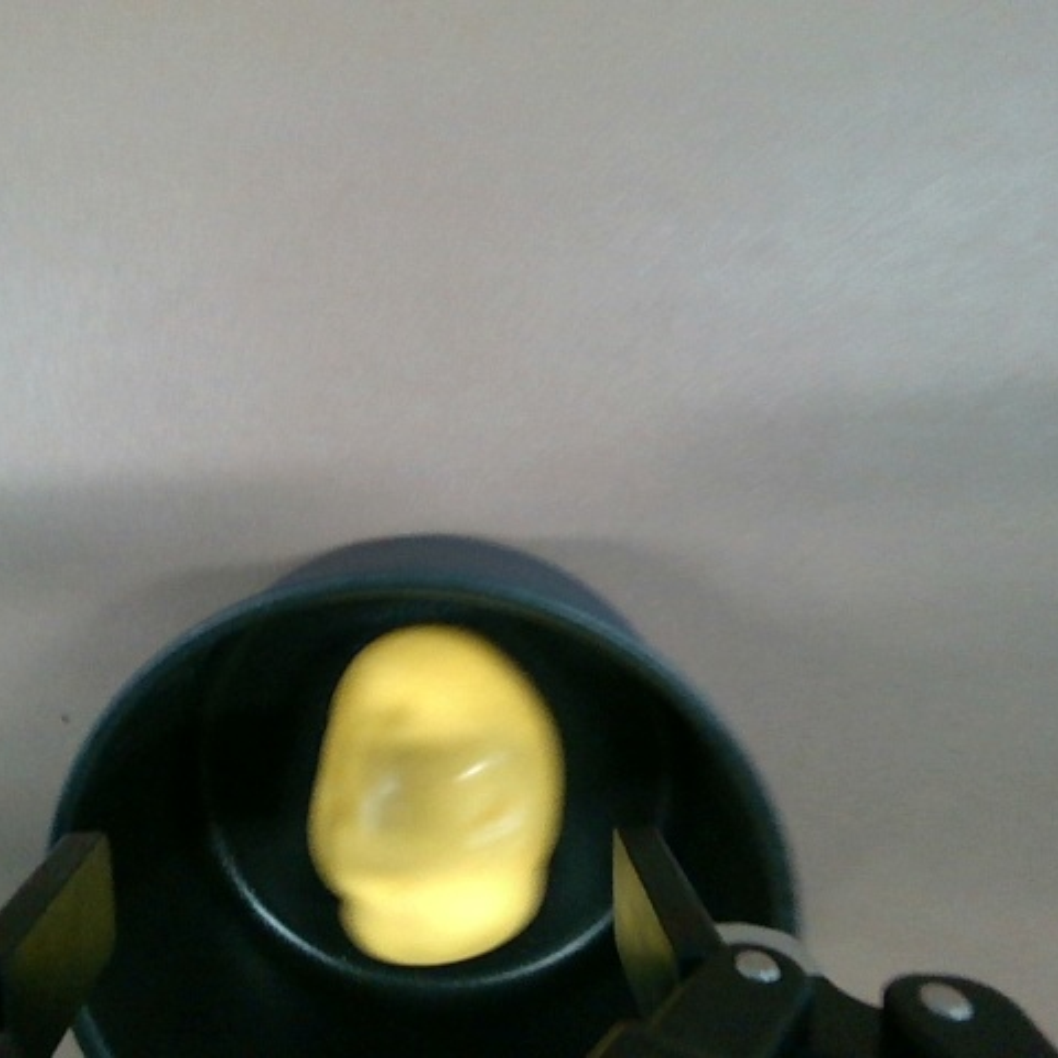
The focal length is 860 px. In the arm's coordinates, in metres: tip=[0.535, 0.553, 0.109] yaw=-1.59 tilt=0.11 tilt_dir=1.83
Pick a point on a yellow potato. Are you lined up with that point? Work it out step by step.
Yellow potato: pixel (437, 796)
Spot straight below the gripper: (401, 725)
Offset right in the image: about 0.009 m
Offset up in the image: about -0.018 m
Image right, in the arm's axes = (cos(yaw), sin(yaw)) = (cos(-1.59), sin(-1.59)) = (-0.019, -1.000)
Image up, in the arm's axes = (-sin(yaw), cos(yaw)) = (1.000, -0.019)
Move = offset right * image right + offset up * image up = 0.009 * (-0.019, -1.000) + (-0.018) * (1.000, -0.019) = (-0.018, -0.009) m
Target = tip + move = (0.535, 0.553) + (-0.018, -0.009) = (0.517, 0.544) m
Distance to move = sqrt((-0.018)^2 + (-0.009)^2) = 0.02012 m
Lined up (within 0.02 m)? 0.02012 >= 0.02, so no
